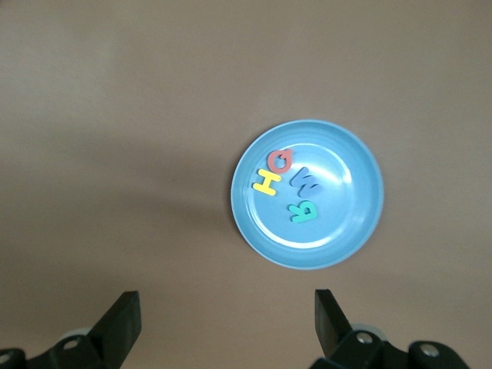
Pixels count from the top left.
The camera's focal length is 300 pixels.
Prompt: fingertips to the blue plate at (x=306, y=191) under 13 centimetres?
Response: nope

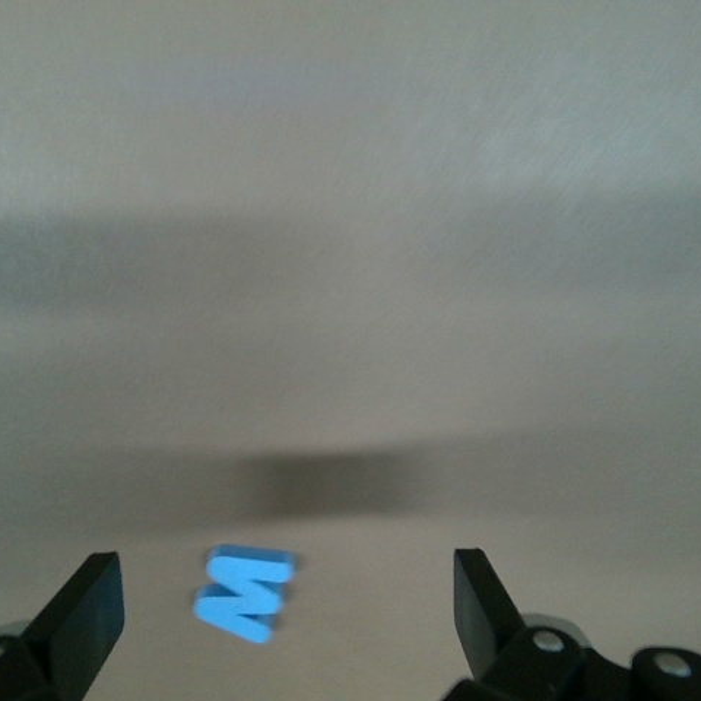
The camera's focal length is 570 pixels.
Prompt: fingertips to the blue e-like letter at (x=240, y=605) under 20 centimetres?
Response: yep

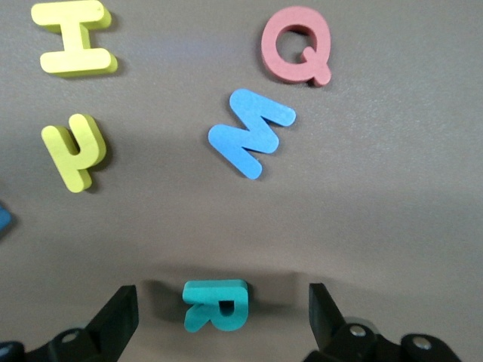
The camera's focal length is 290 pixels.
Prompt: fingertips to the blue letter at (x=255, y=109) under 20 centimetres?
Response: yep

